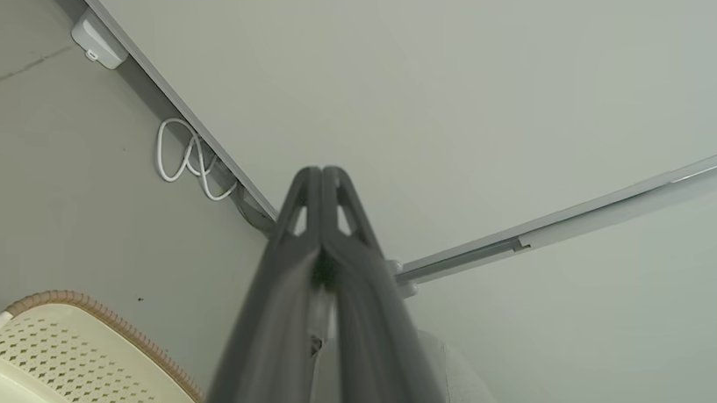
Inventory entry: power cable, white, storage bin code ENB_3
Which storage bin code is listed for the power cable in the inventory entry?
The storage bin code listed for the power cable is ENB_3.
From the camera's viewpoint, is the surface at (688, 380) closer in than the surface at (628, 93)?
No
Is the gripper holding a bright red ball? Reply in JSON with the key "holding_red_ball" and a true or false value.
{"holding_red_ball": false}
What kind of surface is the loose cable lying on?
A plain grey floor
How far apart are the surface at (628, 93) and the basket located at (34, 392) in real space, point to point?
Around 0.922 m.
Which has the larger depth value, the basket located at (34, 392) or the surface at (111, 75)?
My answer is the surface at (111, 75).
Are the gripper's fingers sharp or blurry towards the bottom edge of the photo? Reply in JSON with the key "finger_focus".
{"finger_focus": "blurry"}
